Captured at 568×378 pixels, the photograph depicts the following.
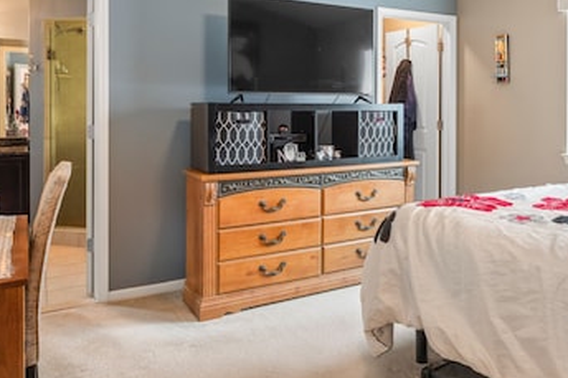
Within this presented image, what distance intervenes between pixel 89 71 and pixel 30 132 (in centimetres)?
195

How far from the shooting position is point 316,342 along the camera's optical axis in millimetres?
3062

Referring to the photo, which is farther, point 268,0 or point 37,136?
point 37,136

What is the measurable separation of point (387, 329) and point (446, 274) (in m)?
0.54

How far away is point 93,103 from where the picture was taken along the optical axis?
3783mm

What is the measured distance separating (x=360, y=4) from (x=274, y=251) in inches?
87.2

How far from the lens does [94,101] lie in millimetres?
3777

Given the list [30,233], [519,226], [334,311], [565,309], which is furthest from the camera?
[334,311]

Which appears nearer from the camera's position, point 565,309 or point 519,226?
point 565,309

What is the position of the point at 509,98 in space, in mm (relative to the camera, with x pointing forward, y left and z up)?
(4458, -1888, 761)

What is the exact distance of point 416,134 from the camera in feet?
17.6

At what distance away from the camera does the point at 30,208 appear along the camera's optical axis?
5.60 m

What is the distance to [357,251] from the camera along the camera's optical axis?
157 inches

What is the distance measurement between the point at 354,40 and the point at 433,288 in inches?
92.3

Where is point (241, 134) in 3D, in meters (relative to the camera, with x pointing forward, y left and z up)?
(3.65, 0.26, 0.35)

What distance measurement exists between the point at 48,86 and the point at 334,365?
391 centimetres

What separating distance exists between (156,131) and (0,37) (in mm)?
3164

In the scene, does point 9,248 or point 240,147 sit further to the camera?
point 240,147

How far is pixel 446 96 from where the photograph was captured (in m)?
5.02

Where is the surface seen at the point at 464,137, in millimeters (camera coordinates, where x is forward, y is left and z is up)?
(4947, -1661, 469)

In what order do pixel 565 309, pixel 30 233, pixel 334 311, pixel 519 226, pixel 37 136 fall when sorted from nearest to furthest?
pixel 565 309
pixel 519 226
pixel 30 233
pixel 334 311
pixel 37 136

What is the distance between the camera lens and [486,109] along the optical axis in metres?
4.69

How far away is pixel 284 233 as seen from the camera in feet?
12.1
